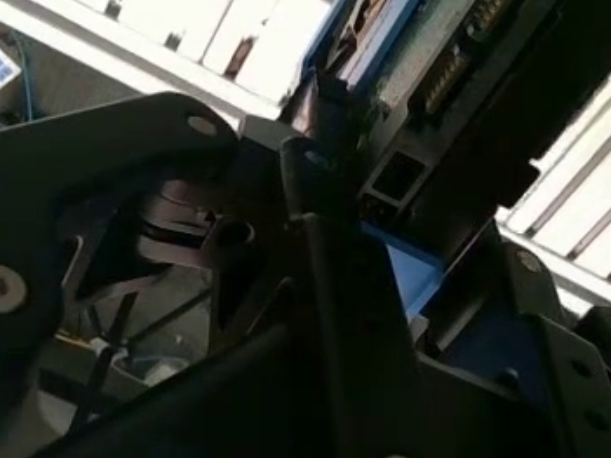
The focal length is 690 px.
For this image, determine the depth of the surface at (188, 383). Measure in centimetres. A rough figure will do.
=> 7 centimetres
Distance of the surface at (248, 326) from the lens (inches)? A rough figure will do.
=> 4 inches
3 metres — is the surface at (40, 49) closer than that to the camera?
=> Yep
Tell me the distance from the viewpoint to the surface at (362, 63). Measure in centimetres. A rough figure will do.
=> 15 centimetres
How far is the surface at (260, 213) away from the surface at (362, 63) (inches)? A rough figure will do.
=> 2 inches
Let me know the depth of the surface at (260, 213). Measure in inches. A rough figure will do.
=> 4 inches
